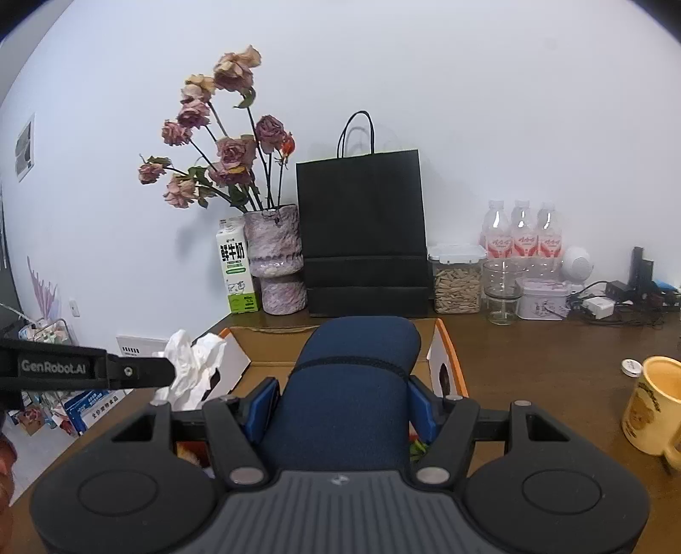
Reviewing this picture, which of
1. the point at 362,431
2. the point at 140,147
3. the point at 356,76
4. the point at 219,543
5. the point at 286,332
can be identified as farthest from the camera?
the point at 140,147

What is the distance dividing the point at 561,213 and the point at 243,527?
77.1cm

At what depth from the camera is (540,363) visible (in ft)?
1.340

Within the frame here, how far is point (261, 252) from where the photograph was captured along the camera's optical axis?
0.658 metres

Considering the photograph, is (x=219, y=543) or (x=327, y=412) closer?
(x=219, y=543)

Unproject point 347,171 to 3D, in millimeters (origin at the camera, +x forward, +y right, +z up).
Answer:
(571, 12, 260)

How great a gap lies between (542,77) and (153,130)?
1.071 m

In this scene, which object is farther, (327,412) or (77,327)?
(77,327)

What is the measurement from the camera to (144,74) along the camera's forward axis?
26.53 inches

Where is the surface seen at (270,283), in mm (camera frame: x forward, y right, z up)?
(697, -157, 54)

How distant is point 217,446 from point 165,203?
3.222 ft

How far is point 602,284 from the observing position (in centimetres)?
56.4

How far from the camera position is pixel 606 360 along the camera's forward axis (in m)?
0.370

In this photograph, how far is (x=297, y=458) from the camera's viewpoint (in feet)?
0.304

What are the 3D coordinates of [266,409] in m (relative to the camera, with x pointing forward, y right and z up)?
(0.113, -0.028, -0.038)

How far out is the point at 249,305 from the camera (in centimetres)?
75.5

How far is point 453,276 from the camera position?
0.587 metres

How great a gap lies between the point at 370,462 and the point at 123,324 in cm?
135.5

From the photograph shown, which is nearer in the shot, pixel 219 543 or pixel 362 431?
pixel 219 543

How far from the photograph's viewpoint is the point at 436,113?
566 millimetres

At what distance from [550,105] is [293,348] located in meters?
0.738

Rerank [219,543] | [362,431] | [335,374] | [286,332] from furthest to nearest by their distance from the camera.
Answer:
[286,332] > [335,374] > [362,431] > [219,543]

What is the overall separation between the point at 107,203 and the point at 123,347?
0.615m
